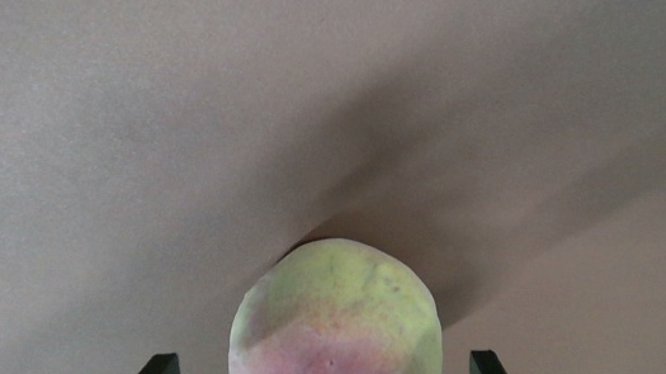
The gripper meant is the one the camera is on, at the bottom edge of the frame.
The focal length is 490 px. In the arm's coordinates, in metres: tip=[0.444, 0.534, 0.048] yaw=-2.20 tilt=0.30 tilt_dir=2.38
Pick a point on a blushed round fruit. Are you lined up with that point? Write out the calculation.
Blushed round fruit: pixel (336, 351)
Spot straight below the gripper: (326, 360)
Offset right in the image ≈ 0.004 m
Offset up in the image ≈ 0.009 m
Image right, in the arm's axes = (cos(yaw), sin(yaw)) = (cos(-2.20), sin(-2.20)) = (-0.589, -0.808)
Image up, in the arm's axes = (-sin(yaw), cos(yaw)) = (0.808, -0.589)
Move = offset right × image right + offset up × image up = 0.004 × (-0.589, -0.808) + 0.009 × (0.808, -0.589) = (0.005, -0.009) m
Goal = tip + move = (0.444, 0.534) + (0.005, -0.009) = (0.449, 0.525) m
Distance to move = √(0.005² + (-0.009)²) = 0.010 m
Lined up (within 0.02 m)? 0.010 < 0.02, so yes
